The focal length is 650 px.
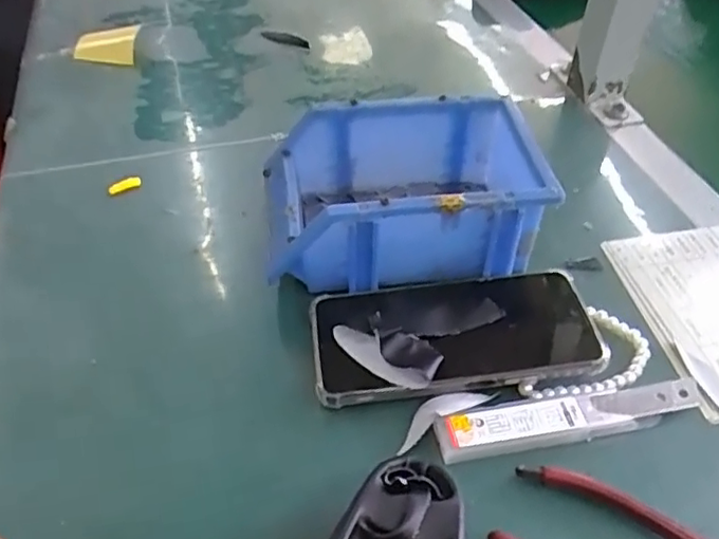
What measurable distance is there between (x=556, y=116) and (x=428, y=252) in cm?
29.2

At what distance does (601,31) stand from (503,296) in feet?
0.946

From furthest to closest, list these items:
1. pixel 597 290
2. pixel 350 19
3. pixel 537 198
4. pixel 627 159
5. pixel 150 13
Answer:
pixel 350 19 → pixel 150 13 → pixel 627 159 → pixel 597 290 → pixel 537 198

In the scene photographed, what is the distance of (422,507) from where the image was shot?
0.283m

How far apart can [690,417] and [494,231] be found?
0.497 feet

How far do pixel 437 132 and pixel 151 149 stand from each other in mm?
245

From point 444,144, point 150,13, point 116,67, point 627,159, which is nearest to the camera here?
point 444,144

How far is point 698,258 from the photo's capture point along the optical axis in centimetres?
45.6

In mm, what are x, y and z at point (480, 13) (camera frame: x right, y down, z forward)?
(175, -371, 936)

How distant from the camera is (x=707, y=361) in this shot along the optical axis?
0.390 m

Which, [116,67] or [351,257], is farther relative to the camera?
[116,67]

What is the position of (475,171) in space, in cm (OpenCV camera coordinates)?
(9.0, -7.6, 50.2)

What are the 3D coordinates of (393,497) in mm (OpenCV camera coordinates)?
(15, 101, 286)

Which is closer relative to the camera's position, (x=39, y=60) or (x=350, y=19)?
(x=39, y=60)

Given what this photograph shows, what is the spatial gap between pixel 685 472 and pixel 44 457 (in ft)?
1.127

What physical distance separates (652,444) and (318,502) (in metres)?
0.181

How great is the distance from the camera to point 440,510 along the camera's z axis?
28.1cm

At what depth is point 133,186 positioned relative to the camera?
0.510 m

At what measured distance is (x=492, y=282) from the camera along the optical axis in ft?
1.365

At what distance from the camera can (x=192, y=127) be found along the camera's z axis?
0.570m

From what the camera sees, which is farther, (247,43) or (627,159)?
(247,43)

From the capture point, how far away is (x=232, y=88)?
64.4cm

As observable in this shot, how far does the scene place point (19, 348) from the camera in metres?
0.415
